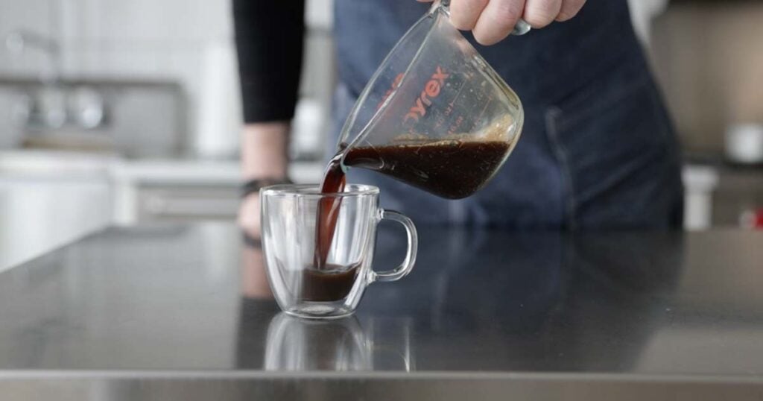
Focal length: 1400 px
- the clear glass mug seen at (341, 254), width
Measure in feet. Just the number.
= 0.3
- farther from camera: the clear glass mug seen at (341, 254) or the sink faucet seen at (55, 90)?
= sink faucet
